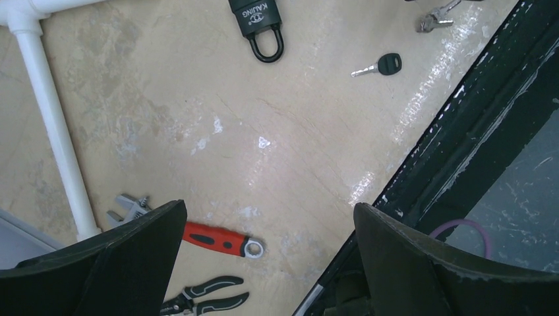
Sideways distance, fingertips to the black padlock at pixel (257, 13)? 2.3 cm left, roughly.
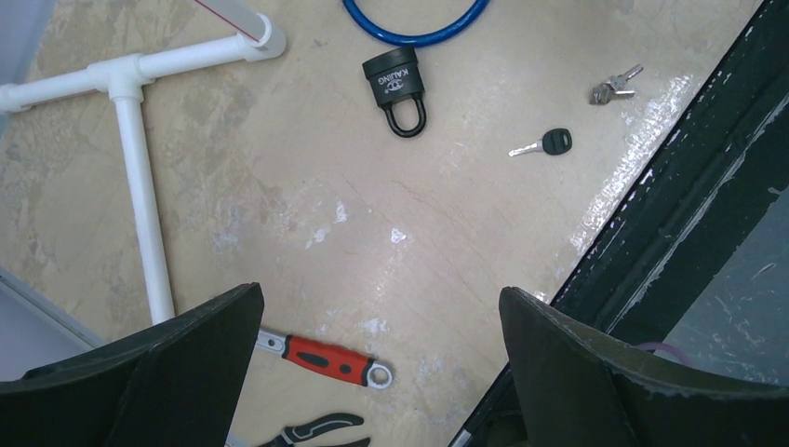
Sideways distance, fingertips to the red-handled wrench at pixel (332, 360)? 7.0 cm left, roughly.
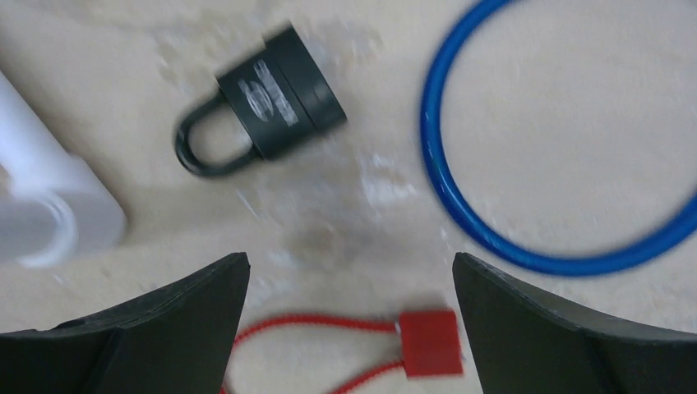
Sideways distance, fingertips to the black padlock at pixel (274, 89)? 3.8 cm left, roughly.
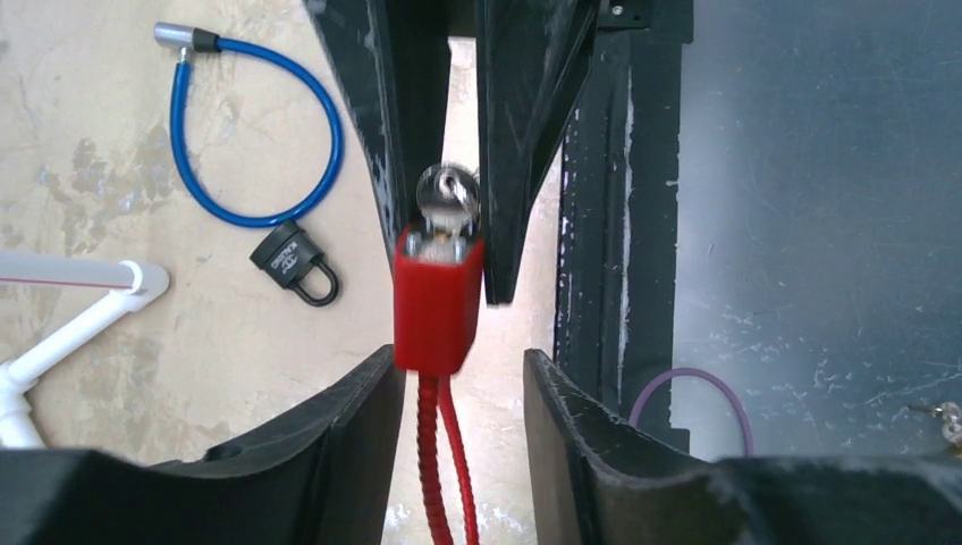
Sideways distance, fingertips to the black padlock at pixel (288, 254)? 18.6 cm left, roughly.
